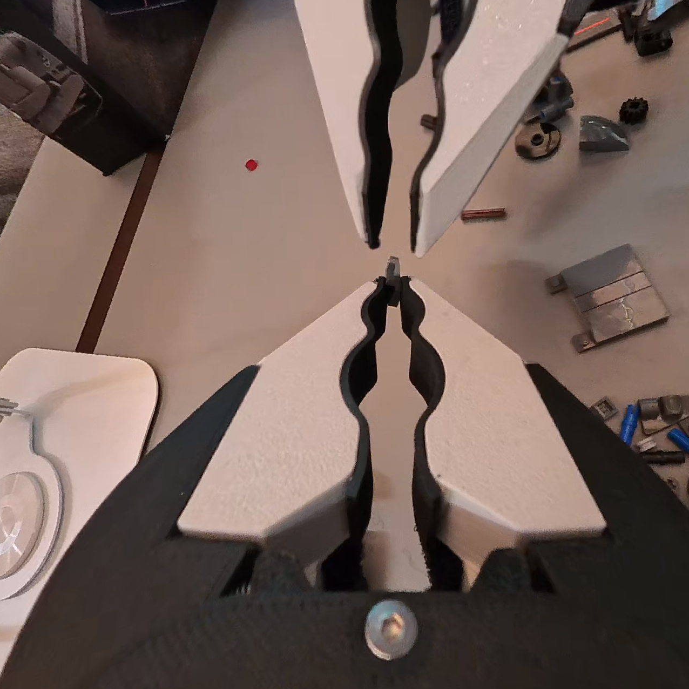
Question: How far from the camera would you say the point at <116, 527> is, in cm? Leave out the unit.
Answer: 6.9

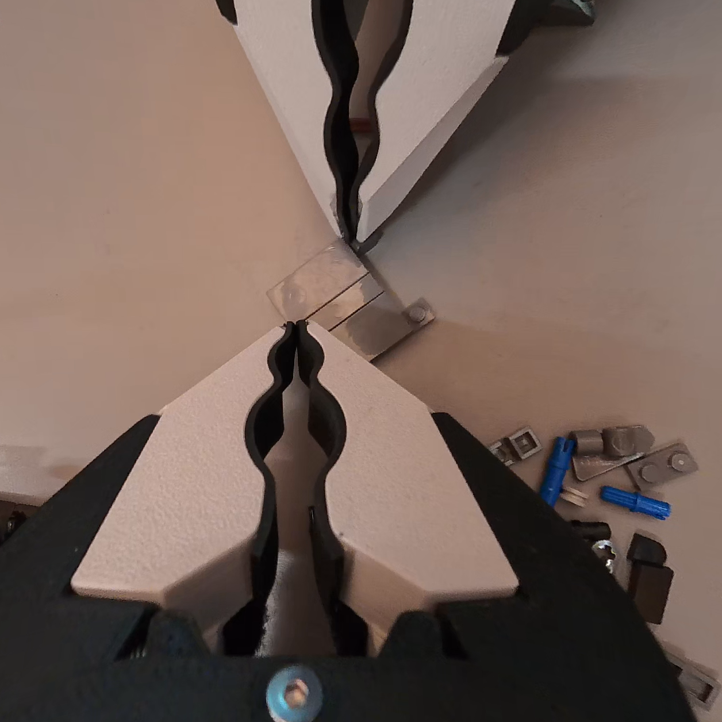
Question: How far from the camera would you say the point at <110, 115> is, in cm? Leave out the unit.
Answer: 17.6

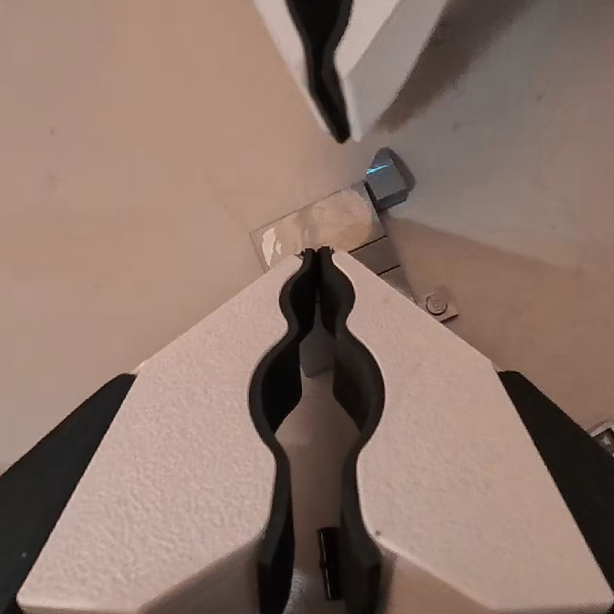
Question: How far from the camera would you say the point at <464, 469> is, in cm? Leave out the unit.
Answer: 7.8

